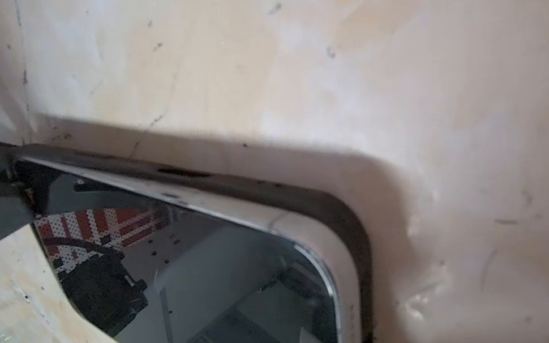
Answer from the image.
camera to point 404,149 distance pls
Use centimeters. 6.8 centimeters
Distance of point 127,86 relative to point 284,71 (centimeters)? 5.5 centimeters
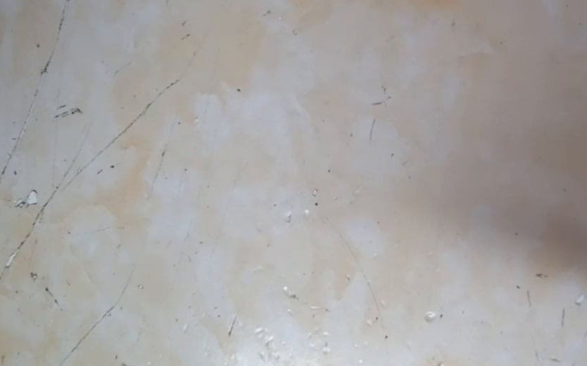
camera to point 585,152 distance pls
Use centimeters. 14.1 centimeters
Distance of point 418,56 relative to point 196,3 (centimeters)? 9.8 centimeters
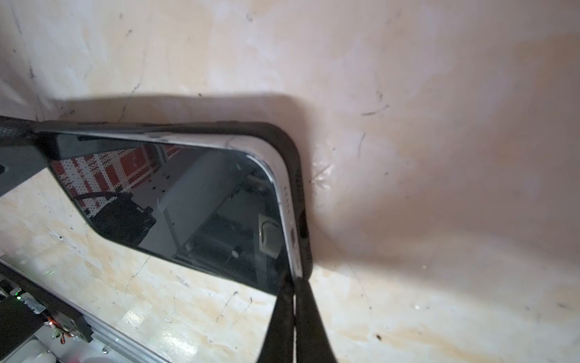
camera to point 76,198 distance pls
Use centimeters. 13.4 centimeters
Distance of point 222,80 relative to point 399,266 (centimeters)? 8.7 centimeters
